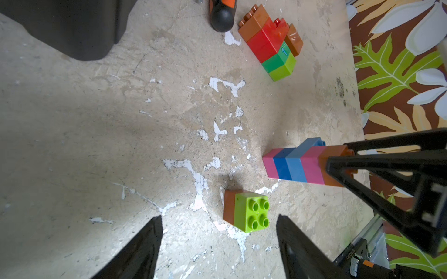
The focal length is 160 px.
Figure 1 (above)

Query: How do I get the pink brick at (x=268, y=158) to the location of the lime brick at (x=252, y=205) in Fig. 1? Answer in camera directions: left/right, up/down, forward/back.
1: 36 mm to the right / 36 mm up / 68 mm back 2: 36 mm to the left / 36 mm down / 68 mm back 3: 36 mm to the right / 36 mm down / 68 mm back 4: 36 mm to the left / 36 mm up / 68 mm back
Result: 2
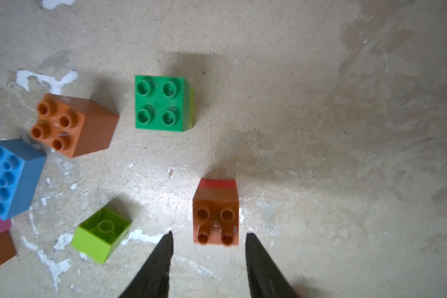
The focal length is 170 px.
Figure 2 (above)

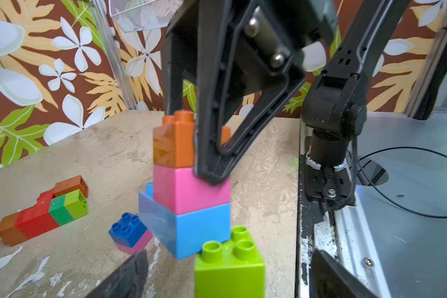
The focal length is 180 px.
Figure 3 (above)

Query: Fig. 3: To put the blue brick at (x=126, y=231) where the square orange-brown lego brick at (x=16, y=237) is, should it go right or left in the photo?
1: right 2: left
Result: 2
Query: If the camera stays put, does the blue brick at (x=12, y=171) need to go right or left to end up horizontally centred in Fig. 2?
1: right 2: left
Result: 1
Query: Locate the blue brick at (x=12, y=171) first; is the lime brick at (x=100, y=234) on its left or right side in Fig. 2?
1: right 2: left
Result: 1
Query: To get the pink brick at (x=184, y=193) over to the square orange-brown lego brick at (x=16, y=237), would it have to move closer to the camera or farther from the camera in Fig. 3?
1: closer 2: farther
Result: 2
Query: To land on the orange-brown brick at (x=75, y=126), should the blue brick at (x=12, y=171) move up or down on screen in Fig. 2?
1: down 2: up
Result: 2
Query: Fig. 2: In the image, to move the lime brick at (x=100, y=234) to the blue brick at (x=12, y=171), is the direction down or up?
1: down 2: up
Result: 2
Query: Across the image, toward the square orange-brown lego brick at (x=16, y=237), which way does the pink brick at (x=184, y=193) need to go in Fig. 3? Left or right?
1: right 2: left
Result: 2
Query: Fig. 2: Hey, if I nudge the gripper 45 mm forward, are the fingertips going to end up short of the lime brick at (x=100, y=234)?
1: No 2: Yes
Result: 1
